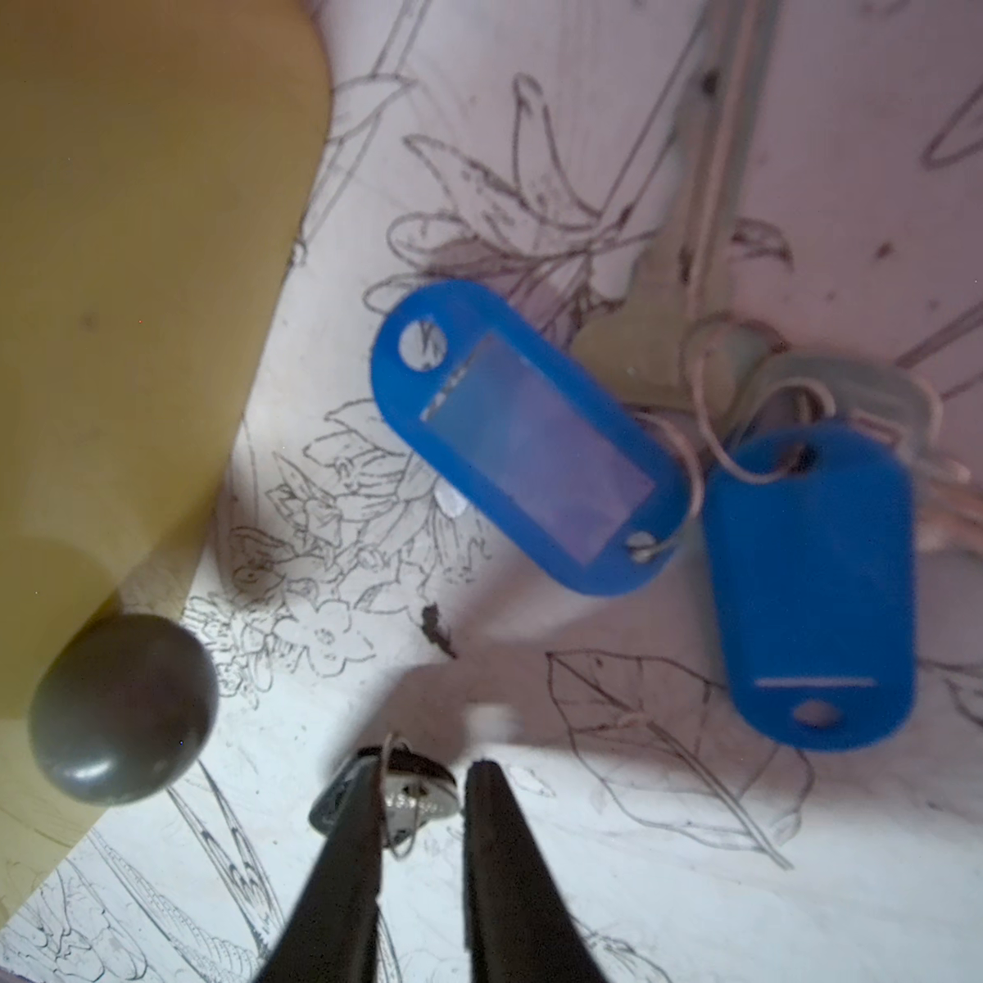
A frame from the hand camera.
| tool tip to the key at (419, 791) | 20 millimetres. |
